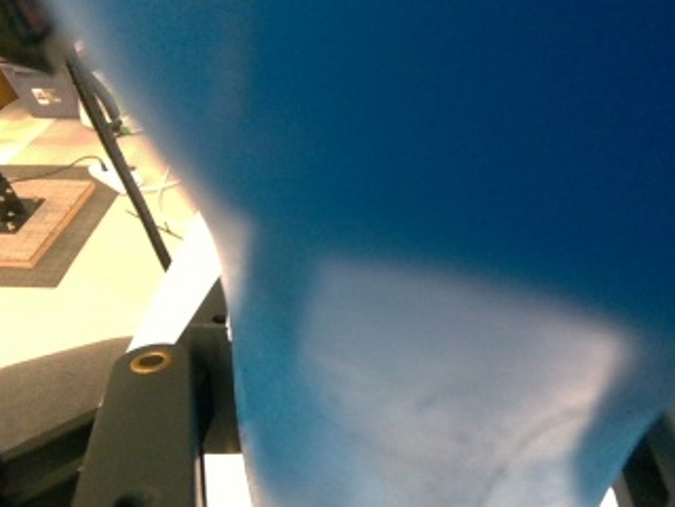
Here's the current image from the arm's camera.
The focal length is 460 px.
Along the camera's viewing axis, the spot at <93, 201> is 1652 mm out.
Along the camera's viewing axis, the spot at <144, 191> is 1659 mm out.
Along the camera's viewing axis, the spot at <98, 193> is 1698 mm out.
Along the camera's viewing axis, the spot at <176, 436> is 61 mm out.
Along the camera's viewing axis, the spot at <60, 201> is 1627 mm out.
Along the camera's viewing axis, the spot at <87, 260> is 1421 mm out.
